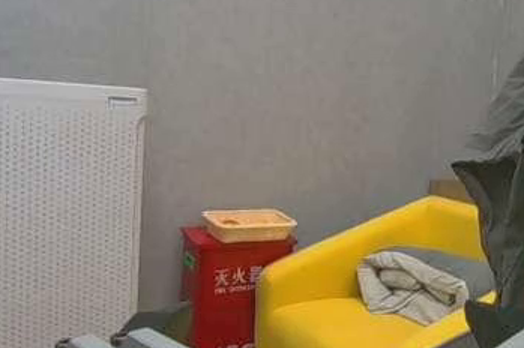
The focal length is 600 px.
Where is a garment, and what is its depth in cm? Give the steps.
Location: (422, 285)
Edge pixels: (415, 319), (432, 251)
Size in the image = sqrt((432 - 415)^2 + (319 - 251)^2) = 70 px
True size ≈ 18.8 cm
Distance = focal length * true size / size in the image = 600 * 18.8 / 70 = 161.1 cm
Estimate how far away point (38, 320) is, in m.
1.275
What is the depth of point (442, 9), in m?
2.136
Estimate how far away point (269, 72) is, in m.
1.862
